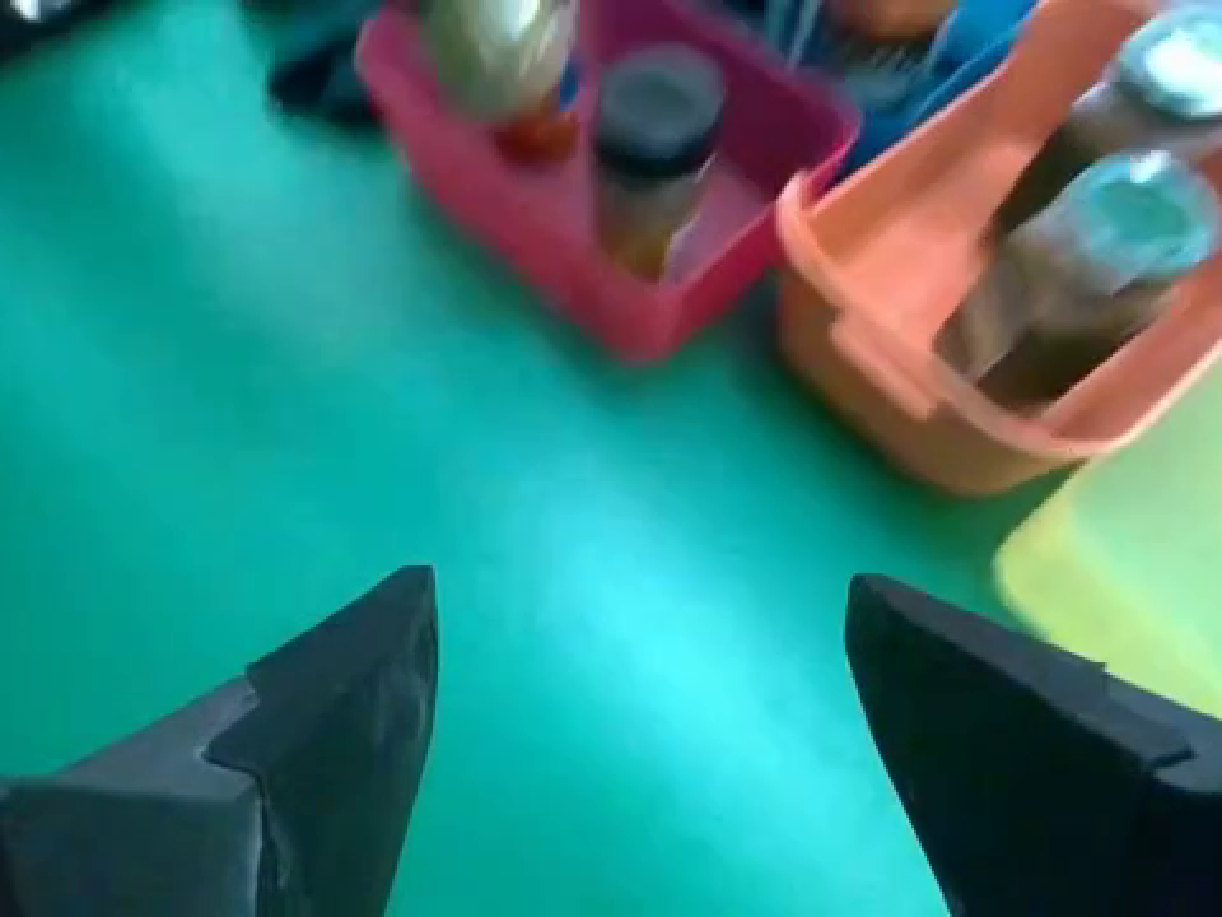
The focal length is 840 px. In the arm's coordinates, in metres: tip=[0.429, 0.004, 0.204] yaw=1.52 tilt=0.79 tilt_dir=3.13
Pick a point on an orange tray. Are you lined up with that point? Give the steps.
Orange tray: pixel (884, 240)
Where the gripper would land if lowered straight down: (621, 760)
Error right in the picture ≈ 0.125 m
Error up in the picture ≈ 0.224 m
Picture right, in the arm's axes = (cos(yaw), sin(yaw)) = (cos(1.52), sin(1.52)) = (0.051, 0.999)
Picture up, in the arm's axes = (-sin(yaw), cos(yaw)) = (-0.999, 0.051)
Move = error right × picture right + error up × picture up = 0.125 × (0.051, 0.999) + 0.224 × (-0.999, 0.051) = (-0.217, 0.136) m
New position = tip + move = (0.429, 0.004) + (-0.217, 0.136) = (0.212, 0.140) m
Distance to move = √((-0.217)² + 0.136²) = 0.256 m
Lined up (within 0.02 m)? 0.256 ≥ 0.02, so no
